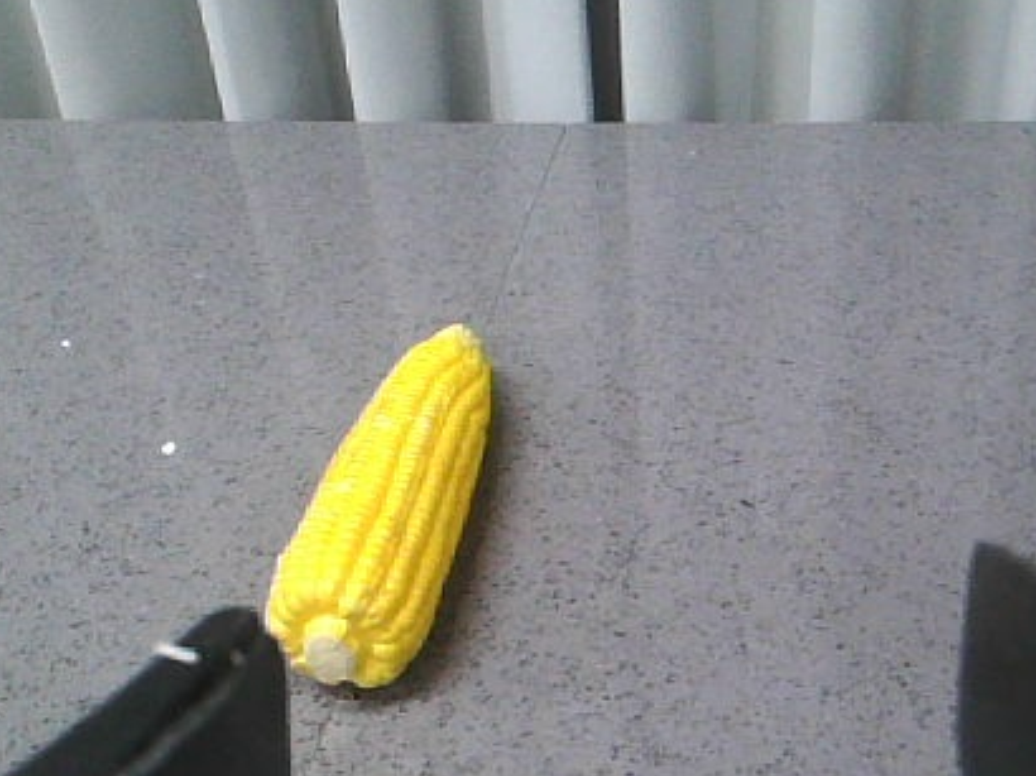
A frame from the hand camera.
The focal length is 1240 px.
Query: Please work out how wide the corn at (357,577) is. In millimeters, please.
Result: 47
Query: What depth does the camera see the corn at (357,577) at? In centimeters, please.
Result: 36.2
